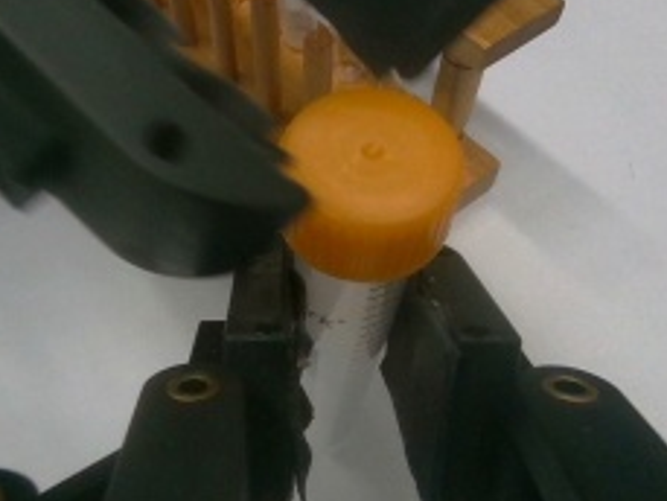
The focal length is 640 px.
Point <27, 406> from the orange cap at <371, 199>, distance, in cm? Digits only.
18.5
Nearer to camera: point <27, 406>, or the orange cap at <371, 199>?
orange cap at <371, 199>
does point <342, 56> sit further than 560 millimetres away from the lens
no
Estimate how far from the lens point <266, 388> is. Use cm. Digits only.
7.4
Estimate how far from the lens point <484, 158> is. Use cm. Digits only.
24.8
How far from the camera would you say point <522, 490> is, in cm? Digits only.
7.3
